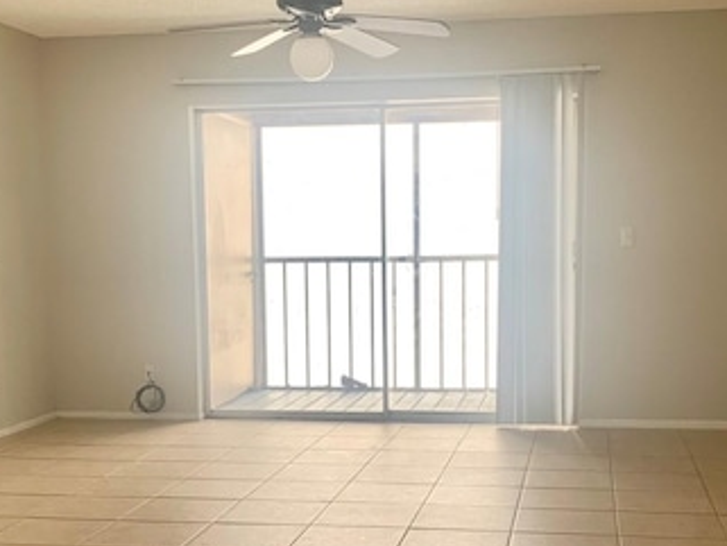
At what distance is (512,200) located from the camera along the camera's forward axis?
6374 millimetres

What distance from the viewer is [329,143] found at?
769cm

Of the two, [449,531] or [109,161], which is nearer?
[449,531]

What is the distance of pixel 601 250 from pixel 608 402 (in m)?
0.90

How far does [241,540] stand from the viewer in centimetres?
396

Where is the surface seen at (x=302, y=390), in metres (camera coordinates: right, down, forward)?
(-0.46, 0.88, 8.01)

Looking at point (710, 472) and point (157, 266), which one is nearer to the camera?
point (710, 472)

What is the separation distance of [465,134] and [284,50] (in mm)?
1431

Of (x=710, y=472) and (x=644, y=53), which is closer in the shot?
(x=710, y=472)

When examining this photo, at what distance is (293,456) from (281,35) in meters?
2.14

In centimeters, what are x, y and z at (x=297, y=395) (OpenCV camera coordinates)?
(-48, 89, 779)

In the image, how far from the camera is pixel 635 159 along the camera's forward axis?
6.28 meters

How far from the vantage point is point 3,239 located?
6409 millimetres

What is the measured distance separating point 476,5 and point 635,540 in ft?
10.5

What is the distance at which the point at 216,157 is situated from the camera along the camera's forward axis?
718cm

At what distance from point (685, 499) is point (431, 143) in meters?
3.50

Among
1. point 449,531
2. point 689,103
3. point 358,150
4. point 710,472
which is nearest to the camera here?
point 449,531

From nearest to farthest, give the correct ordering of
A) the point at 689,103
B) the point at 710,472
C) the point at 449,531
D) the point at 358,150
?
the point at 449,531, the point at 710,472, the point at 689,103, the point at 358,150

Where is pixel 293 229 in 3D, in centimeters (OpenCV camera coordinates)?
(-51, -31, 789)

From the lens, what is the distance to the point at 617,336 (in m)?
6.31

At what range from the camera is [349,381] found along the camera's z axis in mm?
7964

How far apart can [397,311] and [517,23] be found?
2.15 m

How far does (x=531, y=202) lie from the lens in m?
6.35
